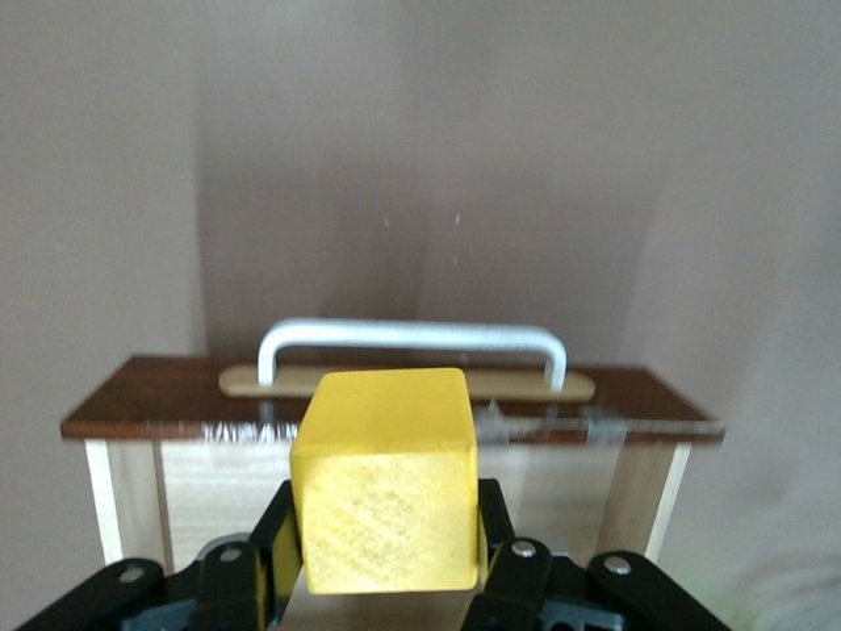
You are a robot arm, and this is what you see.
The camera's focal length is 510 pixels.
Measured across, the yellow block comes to 47 millimeters.
